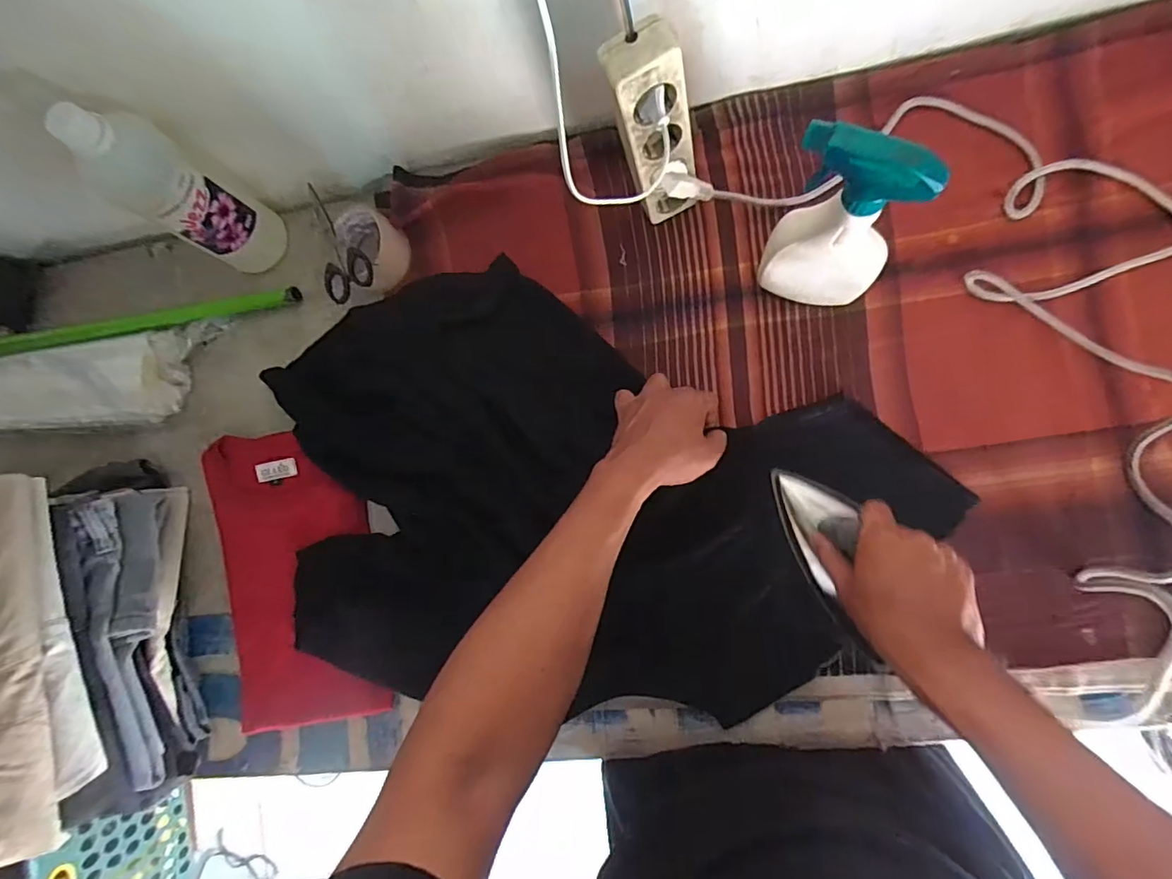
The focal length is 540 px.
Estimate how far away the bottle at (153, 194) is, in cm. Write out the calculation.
Opposite edges: (52, 106), (276, 266)
True size ≈ 29.1 cm
Apparent size = √((276 − 52)² + (266 − 106)²) = 275 px
Distance = focal length × true size / apparent size = 540 × 29.1 / 275 = 57.1 cm
